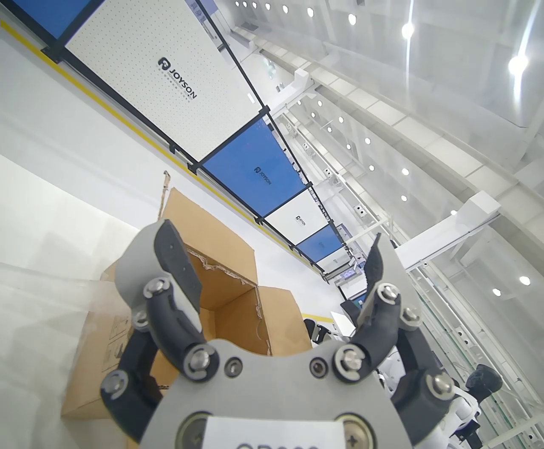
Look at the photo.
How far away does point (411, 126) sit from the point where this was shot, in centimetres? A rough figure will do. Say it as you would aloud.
seven hundred twenty-six centimetres
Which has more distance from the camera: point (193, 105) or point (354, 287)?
point (354, 287)
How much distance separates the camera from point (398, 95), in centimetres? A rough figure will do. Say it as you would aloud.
seven hundred twenty-three centimetres
